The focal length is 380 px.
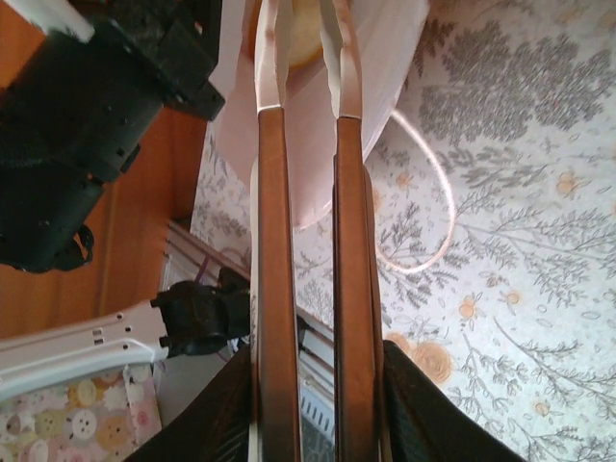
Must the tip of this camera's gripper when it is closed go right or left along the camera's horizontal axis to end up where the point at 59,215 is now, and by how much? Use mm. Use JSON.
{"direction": "left", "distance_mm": 119}

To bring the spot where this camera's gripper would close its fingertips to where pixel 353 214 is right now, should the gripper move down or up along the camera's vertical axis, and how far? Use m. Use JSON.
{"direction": "up", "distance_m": 0.037}

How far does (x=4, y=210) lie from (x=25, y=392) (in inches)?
11.58

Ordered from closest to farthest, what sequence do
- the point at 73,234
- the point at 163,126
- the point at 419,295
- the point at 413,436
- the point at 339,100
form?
the point at 413,436 → the point at 339,100 → the point at 73,234 → the point at 419,295 → the point at 163,126

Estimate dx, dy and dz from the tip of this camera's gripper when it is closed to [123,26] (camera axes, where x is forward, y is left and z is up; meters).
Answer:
(0.052, 0.076, 0.115)

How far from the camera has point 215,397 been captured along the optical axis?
65 millimetres

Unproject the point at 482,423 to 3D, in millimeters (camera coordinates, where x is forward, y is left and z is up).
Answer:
(332, -155, -168)

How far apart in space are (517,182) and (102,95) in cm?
30.3

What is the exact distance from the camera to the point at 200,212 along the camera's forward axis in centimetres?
68.4

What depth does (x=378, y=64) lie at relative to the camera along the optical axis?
253 millimetres

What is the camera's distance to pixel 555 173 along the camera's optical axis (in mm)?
291

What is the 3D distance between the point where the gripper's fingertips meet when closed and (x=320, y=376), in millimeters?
397

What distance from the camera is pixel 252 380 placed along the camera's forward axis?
0.078 metres

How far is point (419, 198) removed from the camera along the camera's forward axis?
37.5 cm

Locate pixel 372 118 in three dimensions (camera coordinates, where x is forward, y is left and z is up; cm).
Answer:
(25.8, -4.3, 8.0)

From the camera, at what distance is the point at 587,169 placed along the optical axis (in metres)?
0.277

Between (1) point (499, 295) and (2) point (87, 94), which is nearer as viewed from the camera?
(2) point (87, 94)

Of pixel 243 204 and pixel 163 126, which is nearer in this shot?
pixel 243 204

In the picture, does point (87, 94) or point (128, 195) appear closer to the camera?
point (87, 94)

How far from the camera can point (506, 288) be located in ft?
1.040

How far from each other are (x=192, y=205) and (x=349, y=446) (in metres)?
0.765

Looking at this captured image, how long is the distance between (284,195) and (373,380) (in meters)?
0.045

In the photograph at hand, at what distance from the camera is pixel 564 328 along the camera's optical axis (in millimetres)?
288

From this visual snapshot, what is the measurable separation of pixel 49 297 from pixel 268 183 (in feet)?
2.283

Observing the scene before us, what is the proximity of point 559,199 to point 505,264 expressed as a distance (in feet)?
0.216

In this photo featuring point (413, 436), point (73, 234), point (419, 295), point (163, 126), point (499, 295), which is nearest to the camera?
point (413, 436)

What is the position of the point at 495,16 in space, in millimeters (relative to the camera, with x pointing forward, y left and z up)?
(322, -161, 189)
